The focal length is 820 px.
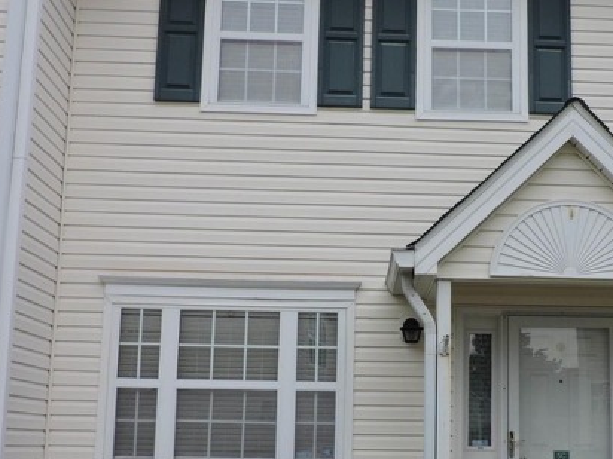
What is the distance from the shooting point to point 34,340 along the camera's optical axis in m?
7.00

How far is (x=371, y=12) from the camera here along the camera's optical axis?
7.86 meters

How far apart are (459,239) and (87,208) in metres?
3.50

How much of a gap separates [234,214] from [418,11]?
2.56 meters

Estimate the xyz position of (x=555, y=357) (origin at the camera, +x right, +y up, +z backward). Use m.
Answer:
(2.24, -1.14, -7.10)

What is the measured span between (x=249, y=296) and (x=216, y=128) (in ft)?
5.15

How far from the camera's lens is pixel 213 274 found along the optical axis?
7.40m

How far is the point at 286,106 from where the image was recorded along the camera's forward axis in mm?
7746

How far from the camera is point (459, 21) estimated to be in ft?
25.6

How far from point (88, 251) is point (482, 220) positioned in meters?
3.58

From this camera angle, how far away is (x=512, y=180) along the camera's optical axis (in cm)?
593

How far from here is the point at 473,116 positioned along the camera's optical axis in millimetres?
7558

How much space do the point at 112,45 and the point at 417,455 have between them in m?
4.60

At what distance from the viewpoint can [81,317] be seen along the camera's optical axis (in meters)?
7.43

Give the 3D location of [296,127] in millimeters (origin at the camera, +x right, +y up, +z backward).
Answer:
(-67, 920, -7668)

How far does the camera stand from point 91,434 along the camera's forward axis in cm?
719

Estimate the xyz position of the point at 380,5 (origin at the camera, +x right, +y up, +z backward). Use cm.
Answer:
(71, 208, -786)

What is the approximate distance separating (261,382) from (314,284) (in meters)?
0.98
